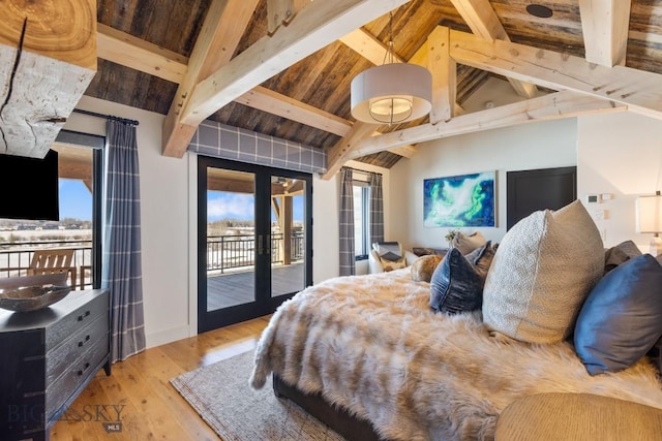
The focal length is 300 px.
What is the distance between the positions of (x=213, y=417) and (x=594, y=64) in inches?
150

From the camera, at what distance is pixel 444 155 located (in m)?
5.63

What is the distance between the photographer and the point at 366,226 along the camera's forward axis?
6004 millimetres

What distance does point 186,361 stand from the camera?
2643 mm

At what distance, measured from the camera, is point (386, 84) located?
204 centimetres

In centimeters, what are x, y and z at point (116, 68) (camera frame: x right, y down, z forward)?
(-184, -130, 255)

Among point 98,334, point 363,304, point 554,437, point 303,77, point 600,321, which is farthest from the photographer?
point 303,77

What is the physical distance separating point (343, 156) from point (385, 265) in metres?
2.07

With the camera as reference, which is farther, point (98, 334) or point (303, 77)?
point (303, 77)

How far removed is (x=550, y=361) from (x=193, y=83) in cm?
300

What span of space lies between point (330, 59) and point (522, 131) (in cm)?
340

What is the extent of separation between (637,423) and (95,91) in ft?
12.4

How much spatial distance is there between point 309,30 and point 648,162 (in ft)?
13.5

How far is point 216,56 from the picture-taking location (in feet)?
7.94

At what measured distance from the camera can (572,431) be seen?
716 mm

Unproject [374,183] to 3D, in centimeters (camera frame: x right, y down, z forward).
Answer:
(87, -74, 589)

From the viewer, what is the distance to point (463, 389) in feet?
3.83

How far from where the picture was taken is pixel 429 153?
229 inches

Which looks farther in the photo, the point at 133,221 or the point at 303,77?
the point at 303,77

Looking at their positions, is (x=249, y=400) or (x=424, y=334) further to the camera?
(x=249, y=400)

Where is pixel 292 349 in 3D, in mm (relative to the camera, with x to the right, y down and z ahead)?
(-243, 811, 1869)

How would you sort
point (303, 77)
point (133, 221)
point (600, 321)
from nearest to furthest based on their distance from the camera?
point (600, 321), point (133, 221), point (303, 77)

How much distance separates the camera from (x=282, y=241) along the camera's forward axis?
448 centimetres
